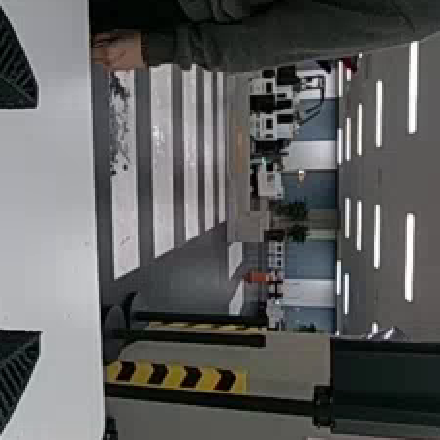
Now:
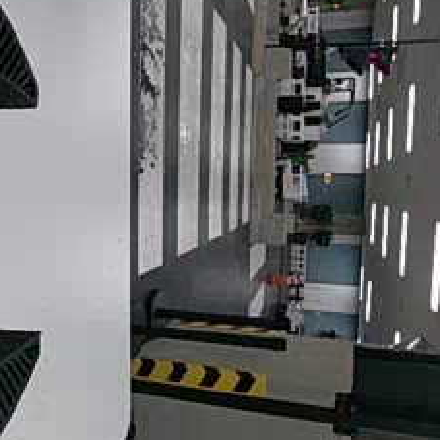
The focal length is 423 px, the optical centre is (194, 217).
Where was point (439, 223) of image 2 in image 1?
[409, 215]
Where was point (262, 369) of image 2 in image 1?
[242, 366]
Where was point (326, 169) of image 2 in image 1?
[300, 166]
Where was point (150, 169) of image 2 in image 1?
[123, 171]
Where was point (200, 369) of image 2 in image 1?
[181, 370]
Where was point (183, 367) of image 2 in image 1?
[163, 369]
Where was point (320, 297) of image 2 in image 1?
[299, 292]
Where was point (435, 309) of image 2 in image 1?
[409, 299]
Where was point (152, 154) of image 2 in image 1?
[124, 156]
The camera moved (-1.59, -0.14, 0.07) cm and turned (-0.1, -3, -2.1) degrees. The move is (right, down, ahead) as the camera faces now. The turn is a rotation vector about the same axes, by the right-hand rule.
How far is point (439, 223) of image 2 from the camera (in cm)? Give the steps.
Match in image 1: (409, 215)
Lens distortion: small
Without the rotation = (409, 215) rotated by (0.1, 3, 2.1) degrees = (438, 223)
Shift in x = 438 - 439 = -1 px, too small to triangulate
Depth ≈ 584.4 cm
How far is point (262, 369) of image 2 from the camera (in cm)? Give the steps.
Match in image 1: (242, 366)
Lens distortion: small
Without the rotation = (242, 366) rotated by (0.1, 3, 2.1) degrees = (259, 368)
Shift in x = 259 - 262 = -3 px, too small to triangulate
Depth ≈ 236.8 cm
